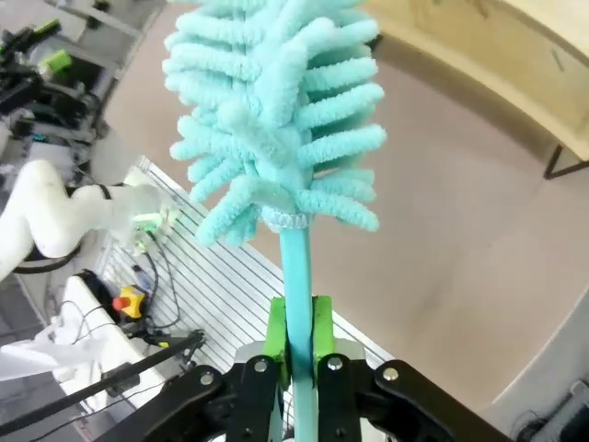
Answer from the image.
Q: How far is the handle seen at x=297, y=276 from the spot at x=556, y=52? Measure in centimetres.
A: 48.1 cm
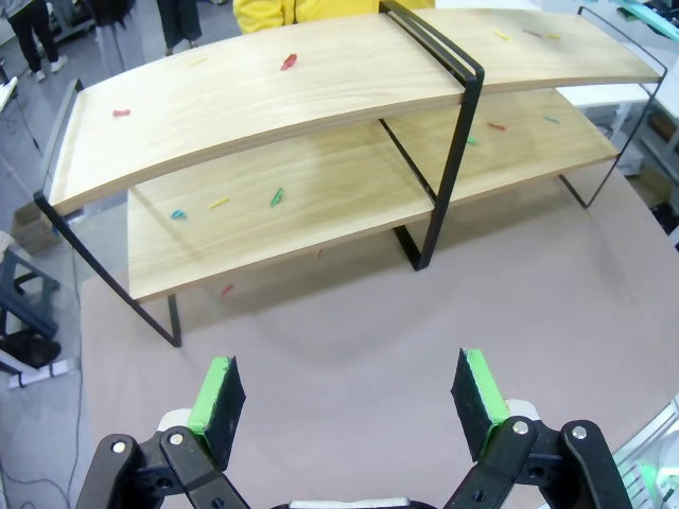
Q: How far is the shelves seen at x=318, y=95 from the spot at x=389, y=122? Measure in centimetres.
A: 28.2 cm
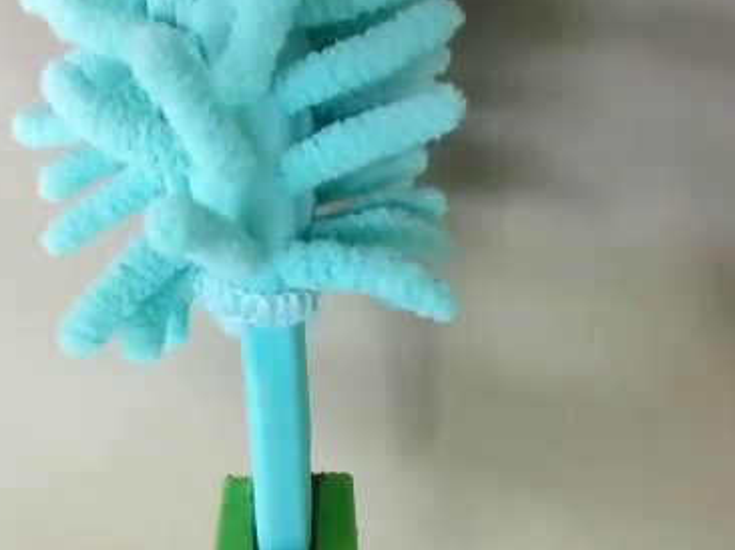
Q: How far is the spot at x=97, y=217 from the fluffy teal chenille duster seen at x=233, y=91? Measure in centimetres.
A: 3.5 cm
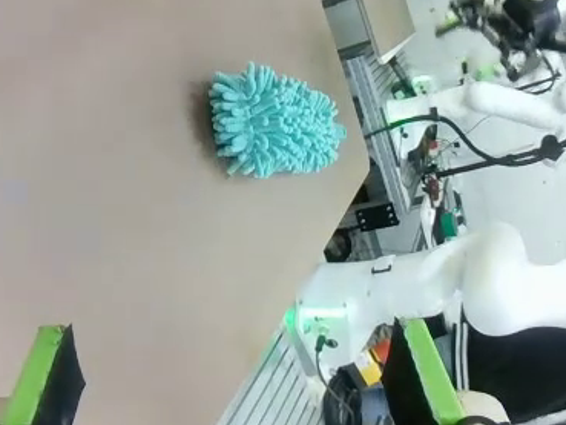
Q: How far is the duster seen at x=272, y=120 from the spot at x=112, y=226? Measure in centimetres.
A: 23.5 cm
